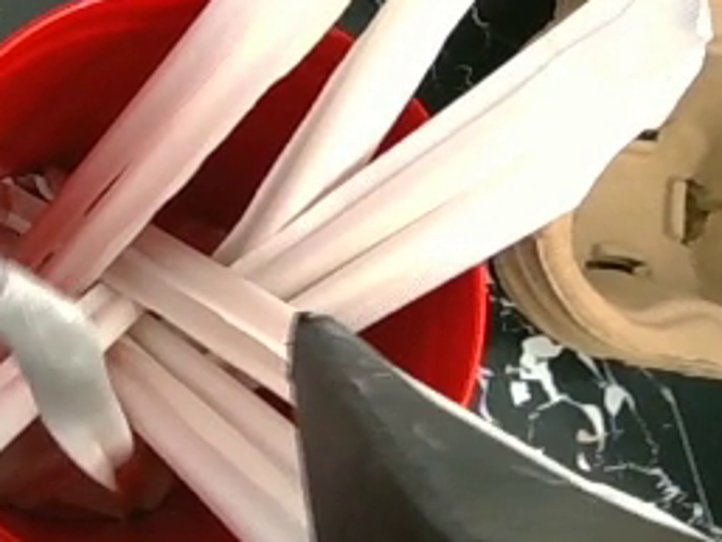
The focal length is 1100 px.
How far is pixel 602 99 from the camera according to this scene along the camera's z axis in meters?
0.177

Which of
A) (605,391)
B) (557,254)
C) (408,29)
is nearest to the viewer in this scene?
(408,29)

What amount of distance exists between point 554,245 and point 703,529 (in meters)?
0.138

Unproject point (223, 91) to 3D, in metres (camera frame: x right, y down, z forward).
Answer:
(-0.025, -0.032, 0.193)

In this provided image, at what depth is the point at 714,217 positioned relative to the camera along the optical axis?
0.367 metres

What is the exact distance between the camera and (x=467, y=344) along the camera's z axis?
20.3 cm

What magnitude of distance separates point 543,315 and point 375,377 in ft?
0.680

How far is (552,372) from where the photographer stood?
37.7 centimetres

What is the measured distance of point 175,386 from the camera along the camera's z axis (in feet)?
0.703

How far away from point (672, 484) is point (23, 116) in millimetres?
256

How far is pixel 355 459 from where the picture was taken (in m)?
0.112

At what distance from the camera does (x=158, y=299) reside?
8.95 inches

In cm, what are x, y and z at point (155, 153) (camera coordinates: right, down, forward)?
(-3.9, -2.3, 20.6)

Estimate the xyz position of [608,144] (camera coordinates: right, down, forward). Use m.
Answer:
(0.038, -0.020, 0.182)

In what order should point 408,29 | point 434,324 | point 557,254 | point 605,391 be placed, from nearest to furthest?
point 408,29 < point 434,324 < point 557,254 < point 605,391

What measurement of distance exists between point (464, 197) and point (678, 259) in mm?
195

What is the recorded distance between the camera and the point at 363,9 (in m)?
0.371

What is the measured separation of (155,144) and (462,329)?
66 mm

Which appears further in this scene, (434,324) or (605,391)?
(605,391)

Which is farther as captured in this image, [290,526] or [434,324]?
[434,324]

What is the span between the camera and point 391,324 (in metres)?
0.223
